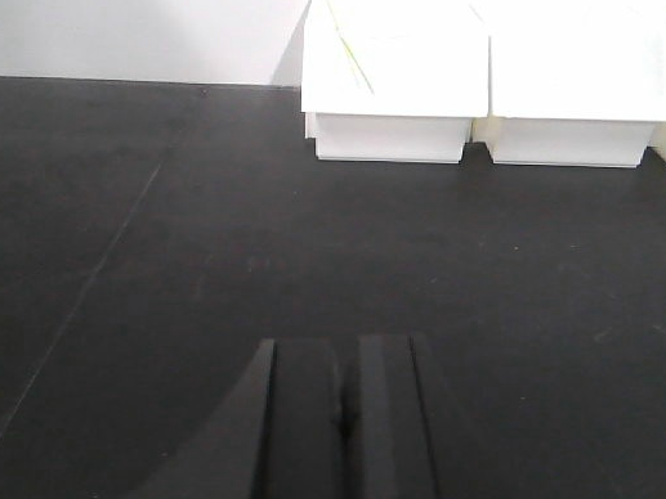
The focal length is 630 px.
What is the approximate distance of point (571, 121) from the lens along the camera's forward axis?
535 millimetres

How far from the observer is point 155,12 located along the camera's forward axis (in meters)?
0.715

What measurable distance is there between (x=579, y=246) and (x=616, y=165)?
0.500ft

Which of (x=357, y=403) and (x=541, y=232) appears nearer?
(x=357, y=403)

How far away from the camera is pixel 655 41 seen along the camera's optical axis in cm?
54.1

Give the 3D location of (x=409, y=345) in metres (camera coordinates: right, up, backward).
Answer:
(0.013, -0.017, -0.112)

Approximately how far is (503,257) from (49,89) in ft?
1.807

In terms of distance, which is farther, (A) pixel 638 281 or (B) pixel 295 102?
(B) pixel 295 102

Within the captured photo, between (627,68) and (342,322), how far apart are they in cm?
35.0

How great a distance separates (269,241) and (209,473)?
0.376 metres

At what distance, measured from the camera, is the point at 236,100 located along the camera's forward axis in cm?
69.8

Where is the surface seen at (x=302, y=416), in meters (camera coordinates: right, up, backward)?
(-0.005, -0.025, -0.096)

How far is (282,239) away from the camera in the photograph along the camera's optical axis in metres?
0.453

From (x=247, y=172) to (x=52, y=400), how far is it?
0.271 metres

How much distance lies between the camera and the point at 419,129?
54.7 centimetres

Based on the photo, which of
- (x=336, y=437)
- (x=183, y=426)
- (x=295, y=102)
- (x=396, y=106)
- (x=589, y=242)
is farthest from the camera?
(x=295, y=102)

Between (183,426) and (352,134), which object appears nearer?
(183,426)

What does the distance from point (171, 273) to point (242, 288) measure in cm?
5.0

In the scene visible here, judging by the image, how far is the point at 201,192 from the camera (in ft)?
1.681

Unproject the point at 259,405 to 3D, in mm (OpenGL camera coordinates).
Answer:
(-11, -23, -93)

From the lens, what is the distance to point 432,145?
1.833 feet

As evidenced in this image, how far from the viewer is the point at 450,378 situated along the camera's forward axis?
34.1cm

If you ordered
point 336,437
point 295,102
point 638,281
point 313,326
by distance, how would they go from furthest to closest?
point 295,102 > point 638,281 > point 313,326 > point 336,437
